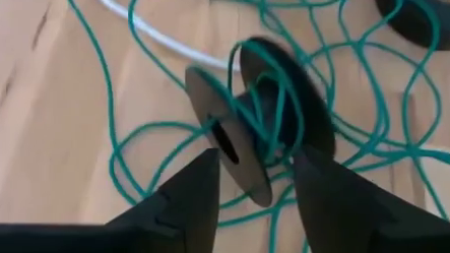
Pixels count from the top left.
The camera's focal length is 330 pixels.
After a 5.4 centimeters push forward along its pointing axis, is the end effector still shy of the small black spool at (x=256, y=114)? No
